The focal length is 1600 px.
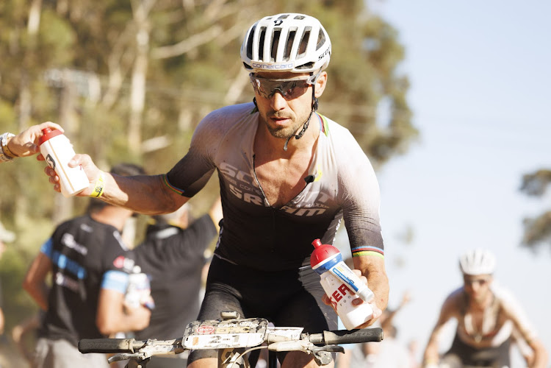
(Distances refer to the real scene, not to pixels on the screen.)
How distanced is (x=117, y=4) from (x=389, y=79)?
20.7 metres

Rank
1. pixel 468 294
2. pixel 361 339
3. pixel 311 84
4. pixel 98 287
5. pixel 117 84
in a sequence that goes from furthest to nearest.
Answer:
pixel 117 84, pixel 468 294, pixel 98 287, pixel 311 84, pixel 361 339

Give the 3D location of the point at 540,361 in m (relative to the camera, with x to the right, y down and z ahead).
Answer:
(2.88, 1.93, 17.36)

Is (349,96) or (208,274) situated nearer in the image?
(208,274)

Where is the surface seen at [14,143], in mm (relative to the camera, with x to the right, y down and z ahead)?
(-1469, -229, 8984)

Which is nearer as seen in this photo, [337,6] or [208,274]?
[208,274]

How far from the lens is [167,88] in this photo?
2643 inches

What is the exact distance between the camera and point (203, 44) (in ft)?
225

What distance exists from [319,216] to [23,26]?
49.6 m

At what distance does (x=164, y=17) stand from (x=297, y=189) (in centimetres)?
5623

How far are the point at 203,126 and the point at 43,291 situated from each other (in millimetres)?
6666

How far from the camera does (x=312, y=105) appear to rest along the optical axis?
342 inches

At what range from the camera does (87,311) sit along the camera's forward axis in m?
14.6

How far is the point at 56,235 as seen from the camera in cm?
1480

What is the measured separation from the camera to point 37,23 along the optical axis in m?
57.5

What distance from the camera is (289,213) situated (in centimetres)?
889

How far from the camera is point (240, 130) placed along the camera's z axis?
909 centimetres

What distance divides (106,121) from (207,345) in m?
50.1

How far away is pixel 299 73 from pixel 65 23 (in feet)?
167

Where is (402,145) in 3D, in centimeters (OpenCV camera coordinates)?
(610, -185, 7644)

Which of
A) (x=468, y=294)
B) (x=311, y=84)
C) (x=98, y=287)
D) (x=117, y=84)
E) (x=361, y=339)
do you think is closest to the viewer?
(x=361, y=339)

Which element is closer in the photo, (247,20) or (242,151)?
(242,151)

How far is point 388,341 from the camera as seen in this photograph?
75.3ft
